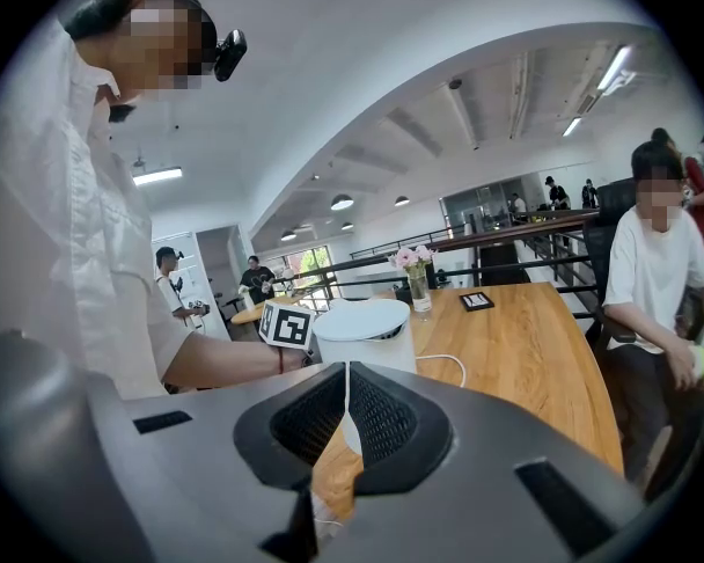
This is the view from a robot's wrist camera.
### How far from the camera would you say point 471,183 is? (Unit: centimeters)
433.4

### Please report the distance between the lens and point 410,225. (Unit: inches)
231.4

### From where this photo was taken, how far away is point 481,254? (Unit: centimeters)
403.8

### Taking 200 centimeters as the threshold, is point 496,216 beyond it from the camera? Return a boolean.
True

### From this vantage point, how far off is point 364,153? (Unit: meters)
3.986

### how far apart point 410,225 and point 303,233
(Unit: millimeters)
3710

